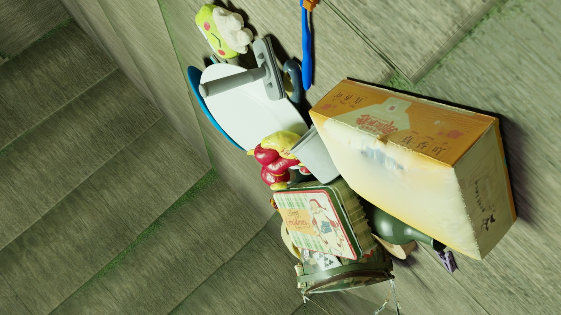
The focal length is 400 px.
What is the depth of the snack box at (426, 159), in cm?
43.2
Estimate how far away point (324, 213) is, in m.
0.621
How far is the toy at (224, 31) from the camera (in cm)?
61.3
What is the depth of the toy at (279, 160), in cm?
66.1
